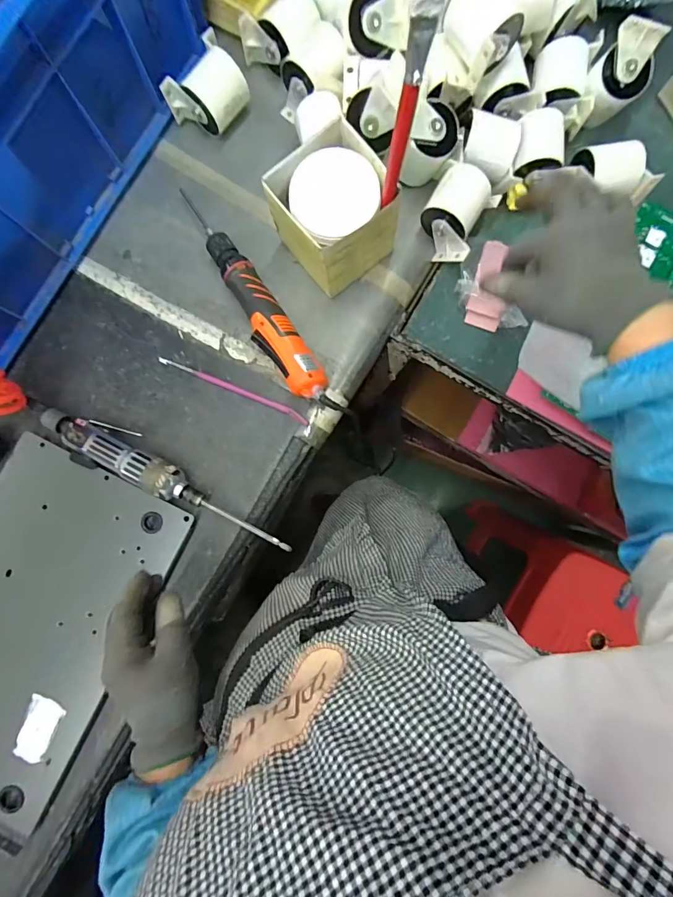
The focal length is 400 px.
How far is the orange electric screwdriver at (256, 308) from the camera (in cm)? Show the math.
Opposite edges: (179, 191), (319, 397)
True size parallel to the image plane: about 29.7 cm
Size in pixels = sqrt((319 - 179)^2 + (397 - 191)^2) = 249 px
Depth = focal length * true size / size in pixels = 400 * 29.7 / 249 = 47.7 cm
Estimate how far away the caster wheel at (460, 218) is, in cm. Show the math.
Opposite edges: (474, 165), (433, 261)
True size parallel to the image plane: about 12.7 cm
Size in pixels = sqrt((474 - 433)^2 + (261 - 165)^2) = 104 px
Depth = focal length * true size / size in pixels = 400 * 12.7 / 104 = 48.8 cm
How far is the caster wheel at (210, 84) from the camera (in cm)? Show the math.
Opposite edges: (175, 121), (241, 71)
True size parallel to the image plane: about 10.4 cm
Size in pixels = sqrt((241 - 175)^2 + (121 - 71)^2) = 83 px
Depth = focal length * true size / size in pixels = 400 * 10.4 / 83 = 50.1 cm
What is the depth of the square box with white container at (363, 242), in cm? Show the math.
Opposite edges: (292, 151), (379, 264)
True size parallel to the image plane: about 16.2 cm
Size in pixels = sqrt((379 - 292)^2 + (264 - 151)^2) = 143 px
Depth = focal length * true size / size in pixels = 400 * 16.2 / 143 = 45.3 cm
